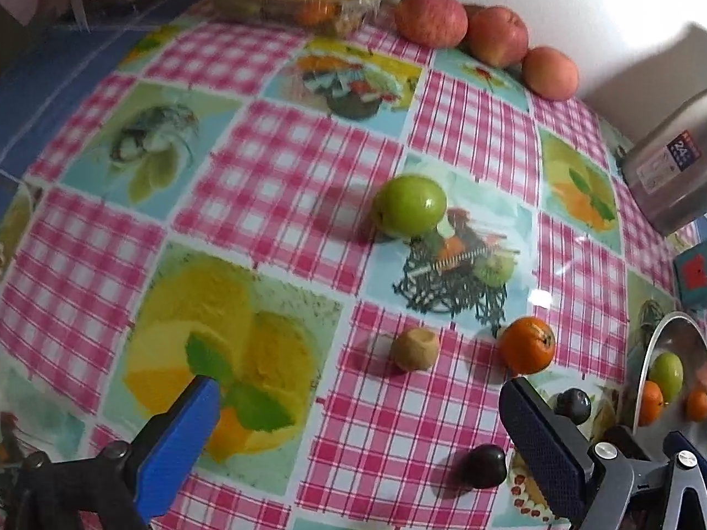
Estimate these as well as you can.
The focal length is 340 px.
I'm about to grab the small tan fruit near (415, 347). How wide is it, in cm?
2.7
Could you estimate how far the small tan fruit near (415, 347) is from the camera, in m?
0.172
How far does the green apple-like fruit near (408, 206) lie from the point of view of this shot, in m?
0.185
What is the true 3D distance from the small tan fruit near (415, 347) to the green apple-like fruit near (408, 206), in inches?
3.0
